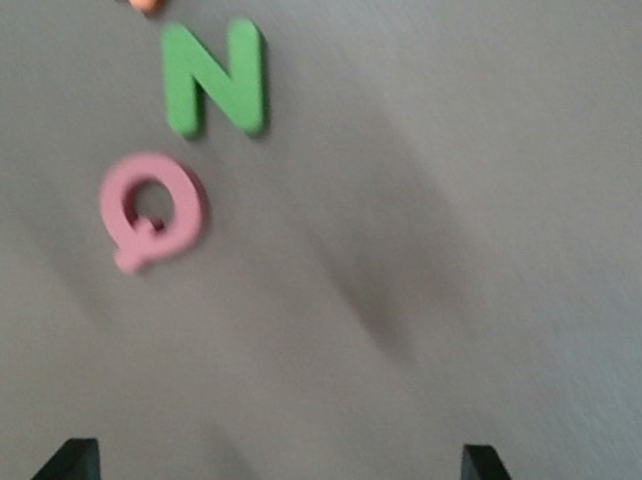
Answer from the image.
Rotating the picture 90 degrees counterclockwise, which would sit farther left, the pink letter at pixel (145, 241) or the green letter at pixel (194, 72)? the green letter
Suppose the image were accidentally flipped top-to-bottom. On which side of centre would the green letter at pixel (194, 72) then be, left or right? left
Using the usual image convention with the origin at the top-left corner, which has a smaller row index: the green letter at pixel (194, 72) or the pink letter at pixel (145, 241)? the green letter
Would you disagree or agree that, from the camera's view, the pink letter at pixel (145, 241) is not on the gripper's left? disagree
